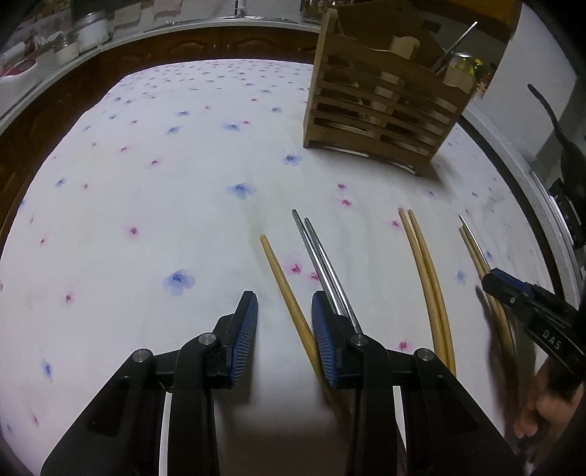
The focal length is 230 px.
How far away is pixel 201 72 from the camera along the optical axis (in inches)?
11.65

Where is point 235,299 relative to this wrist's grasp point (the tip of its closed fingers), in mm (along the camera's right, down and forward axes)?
(-26, -2, -9)

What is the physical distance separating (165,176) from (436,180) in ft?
0.925

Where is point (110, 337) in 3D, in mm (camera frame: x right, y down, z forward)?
(-101, 57, 95)

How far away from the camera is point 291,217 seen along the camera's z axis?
156mm

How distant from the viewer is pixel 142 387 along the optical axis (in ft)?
0.159

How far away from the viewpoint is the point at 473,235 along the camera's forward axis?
181 mm

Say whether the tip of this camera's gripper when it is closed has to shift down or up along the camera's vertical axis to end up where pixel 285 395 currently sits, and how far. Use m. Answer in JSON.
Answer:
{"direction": "down", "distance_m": 0.046}

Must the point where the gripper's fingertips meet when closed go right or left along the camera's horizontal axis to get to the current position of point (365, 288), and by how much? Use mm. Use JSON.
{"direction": "right", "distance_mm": 54}

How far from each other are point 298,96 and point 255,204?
21.1 centimetres

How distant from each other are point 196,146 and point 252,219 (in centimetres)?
9.7

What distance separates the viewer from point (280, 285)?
0.130m

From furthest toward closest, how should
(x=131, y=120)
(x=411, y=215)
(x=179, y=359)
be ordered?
(x=131, y=120) → (x=411, y=215) → (x=179, y=359)

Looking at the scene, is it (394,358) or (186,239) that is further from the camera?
(186,239)

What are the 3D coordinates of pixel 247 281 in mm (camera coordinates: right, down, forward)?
(-20, 23, 129)

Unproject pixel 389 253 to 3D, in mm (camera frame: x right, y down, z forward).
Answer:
(78, 10, 152)

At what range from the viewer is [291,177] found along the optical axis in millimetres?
177

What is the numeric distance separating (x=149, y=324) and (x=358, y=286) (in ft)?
0.420

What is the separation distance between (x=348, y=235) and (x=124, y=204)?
17.0cm

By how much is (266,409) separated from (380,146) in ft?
0.759

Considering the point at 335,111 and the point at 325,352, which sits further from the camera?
the point at 335,111

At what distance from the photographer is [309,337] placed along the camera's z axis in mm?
115

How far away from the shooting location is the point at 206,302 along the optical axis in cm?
11.8

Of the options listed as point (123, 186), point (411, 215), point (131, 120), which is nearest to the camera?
point (123, 186)

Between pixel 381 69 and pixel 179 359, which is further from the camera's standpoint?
pixel 381 69

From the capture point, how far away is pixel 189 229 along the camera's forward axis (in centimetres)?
14.0

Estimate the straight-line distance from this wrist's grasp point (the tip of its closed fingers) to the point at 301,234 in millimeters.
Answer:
45
